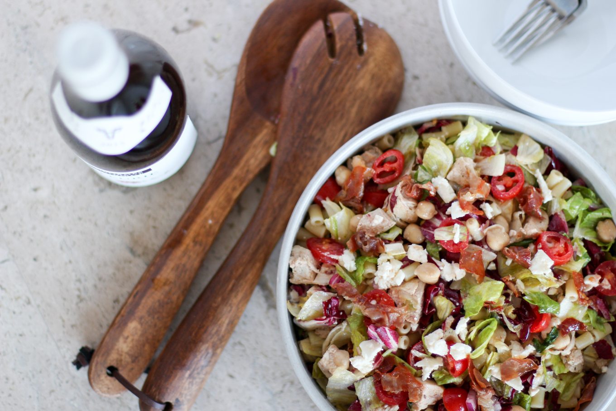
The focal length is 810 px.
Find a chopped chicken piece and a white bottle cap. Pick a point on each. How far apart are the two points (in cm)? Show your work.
Chopped chicken piece: at (410, 299), depth: about 43.7 cm
White bottle cap: at (92, 61), depth: about 36.4 cm
Offset across the image: about 19.1 cm
Depth offset = 43.7 - 36.4 = 7.3 cm
Total distance = sqrt(offset across the image^2 + depth offset^2) = sqrt(19.1^2 + 7.3^2) = 20.4 cm
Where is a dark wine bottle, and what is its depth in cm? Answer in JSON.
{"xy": [121, 104], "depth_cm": 40.5}
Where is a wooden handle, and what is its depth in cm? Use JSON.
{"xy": [179, 260], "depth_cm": 49.7}
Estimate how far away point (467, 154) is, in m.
0.465
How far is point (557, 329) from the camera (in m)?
0.444
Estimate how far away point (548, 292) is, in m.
0.447
